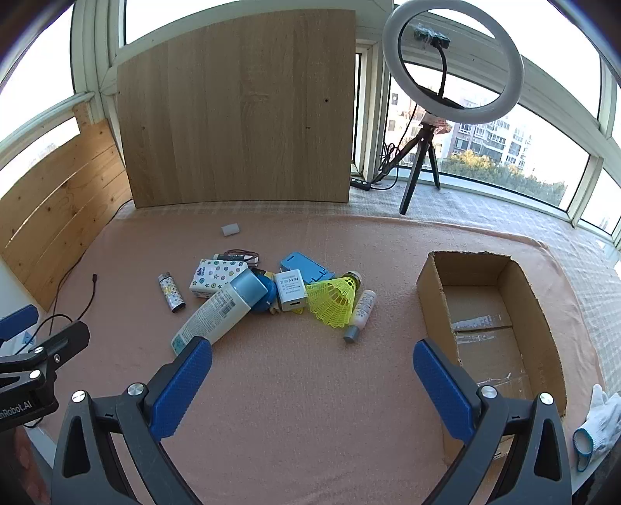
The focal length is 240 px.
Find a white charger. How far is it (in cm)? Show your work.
Position in the image: (290, 289)
Opposite edges: (287, 271), (295, 310)
Size in pixels = sqrt((295 - 287)**2 + (310 - 271)**2) = 40 px
True size ~ 5.2 cm
Depth = focal length * true size / size in pixels = 240 * 5.2 / 40 = 31.2 cm
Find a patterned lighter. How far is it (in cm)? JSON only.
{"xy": [171, 292], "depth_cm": 31.3}
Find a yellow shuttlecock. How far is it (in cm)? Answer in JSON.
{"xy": [334, 299], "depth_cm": 27.7}
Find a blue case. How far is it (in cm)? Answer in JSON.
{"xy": [305, 266], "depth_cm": 35.1}
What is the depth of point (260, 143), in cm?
41.1
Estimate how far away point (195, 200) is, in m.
0.49
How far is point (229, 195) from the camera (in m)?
0.48
